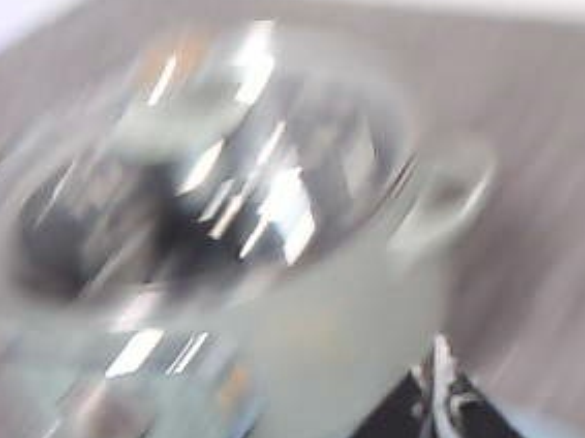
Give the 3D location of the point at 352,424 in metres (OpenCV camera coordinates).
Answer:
(0.031, 0.106, 0.479)

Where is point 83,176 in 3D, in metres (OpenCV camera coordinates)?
(-0.116, -0.024, 0.552)

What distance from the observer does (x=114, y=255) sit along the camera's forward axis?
22.06 inches

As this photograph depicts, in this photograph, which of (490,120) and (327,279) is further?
(490,120)

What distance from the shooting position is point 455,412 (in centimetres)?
11.6

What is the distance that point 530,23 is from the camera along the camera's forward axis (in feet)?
2.76

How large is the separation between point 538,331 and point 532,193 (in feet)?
0.45

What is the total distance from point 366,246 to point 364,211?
0.055 feet

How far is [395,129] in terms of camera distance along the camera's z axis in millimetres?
484

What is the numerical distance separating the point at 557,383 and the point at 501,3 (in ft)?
1.61

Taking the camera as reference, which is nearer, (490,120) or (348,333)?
(348,333)

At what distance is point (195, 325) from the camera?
1.374 feet

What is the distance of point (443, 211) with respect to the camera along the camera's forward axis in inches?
17.85

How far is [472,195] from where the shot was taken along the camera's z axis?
0.45 m

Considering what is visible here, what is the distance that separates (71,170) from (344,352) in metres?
0.20

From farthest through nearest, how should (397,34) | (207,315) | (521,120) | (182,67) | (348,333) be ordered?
(397,34)
(521,120)
(182,67)
(348,333)
(207,315)

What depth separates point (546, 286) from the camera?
1.853ft

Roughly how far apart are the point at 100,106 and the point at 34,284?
0.11 meters

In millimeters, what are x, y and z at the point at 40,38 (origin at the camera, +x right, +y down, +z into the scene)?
(-262, -191, 1039)

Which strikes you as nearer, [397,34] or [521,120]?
[521,120]

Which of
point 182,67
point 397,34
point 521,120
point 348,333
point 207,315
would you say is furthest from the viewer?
point 397,34

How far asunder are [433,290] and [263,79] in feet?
0.55

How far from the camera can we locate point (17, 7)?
127.9cm
